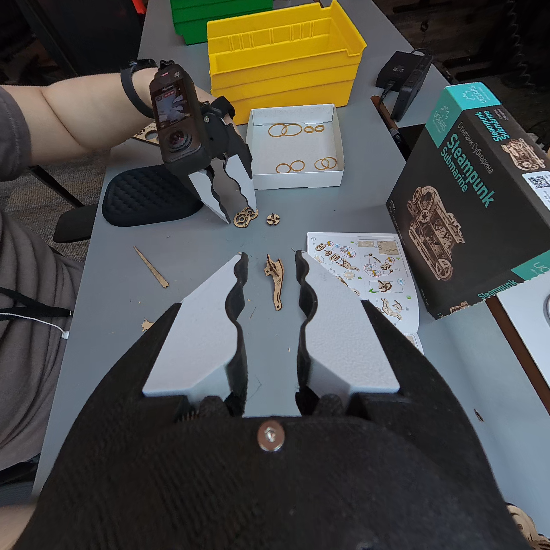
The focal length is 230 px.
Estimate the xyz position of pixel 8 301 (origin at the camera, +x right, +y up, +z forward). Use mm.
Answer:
(-338, -34, 293)

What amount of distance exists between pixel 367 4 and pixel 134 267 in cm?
104.7

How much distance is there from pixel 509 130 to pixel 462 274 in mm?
130

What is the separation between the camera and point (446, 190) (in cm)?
24.6

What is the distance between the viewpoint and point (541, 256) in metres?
0.17

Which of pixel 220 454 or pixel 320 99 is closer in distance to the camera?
pixel 220 454

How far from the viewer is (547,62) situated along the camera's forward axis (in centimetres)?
156.3

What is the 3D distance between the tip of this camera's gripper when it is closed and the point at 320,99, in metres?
0.49

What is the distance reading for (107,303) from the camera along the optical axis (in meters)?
0.35

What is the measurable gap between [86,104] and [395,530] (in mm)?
516

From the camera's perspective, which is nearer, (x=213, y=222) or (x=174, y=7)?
(x=213, y=222)

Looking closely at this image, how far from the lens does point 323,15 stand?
507 millimetres

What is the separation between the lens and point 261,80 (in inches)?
16.83

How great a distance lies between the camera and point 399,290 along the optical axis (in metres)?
0.30

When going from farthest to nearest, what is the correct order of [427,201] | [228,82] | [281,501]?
[228,82] → [427,201] → [281,501]

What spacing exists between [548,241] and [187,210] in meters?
0.42

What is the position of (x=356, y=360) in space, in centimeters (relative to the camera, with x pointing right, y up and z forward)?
(2.5, -2.6, 7.1)

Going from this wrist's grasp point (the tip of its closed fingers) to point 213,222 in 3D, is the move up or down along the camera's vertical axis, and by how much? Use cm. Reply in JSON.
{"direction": "up", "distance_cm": 7.7}

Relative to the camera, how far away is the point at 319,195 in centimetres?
40.6

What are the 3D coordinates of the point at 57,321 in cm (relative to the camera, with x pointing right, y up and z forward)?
(-32.6, -7.0, 34.5)

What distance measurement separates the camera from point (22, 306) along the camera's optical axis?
306 millimetres

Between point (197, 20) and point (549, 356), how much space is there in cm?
104.2

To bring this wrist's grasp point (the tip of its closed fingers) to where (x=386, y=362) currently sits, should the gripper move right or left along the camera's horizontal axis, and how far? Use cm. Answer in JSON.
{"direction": "right", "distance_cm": 3.5}

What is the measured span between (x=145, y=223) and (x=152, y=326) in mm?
385

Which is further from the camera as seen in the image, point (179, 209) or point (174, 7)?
point (174, 7)

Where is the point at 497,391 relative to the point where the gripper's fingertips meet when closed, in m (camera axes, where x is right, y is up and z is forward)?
(0.258, -0.147, 0.112)

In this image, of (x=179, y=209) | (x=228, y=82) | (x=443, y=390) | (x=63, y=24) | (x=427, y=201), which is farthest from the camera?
(x=63, y=24)
